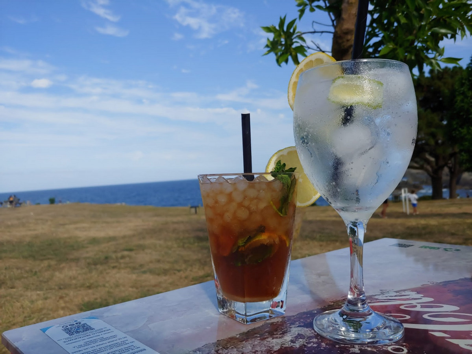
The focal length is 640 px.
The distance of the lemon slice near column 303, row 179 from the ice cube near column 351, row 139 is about 15 centimetres.
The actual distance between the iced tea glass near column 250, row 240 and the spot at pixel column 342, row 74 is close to 15 centimetres.
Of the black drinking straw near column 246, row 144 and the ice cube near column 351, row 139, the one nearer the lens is the ice cube.
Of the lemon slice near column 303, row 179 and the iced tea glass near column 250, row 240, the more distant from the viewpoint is the lemon slice.
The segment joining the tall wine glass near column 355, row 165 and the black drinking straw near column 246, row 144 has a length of 11 centimetres.
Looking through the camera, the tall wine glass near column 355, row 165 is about 44 centimetres away.
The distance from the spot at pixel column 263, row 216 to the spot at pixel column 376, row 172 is 10 centimetres.
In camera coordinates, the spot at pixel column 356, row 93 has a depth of 44 centimetres.
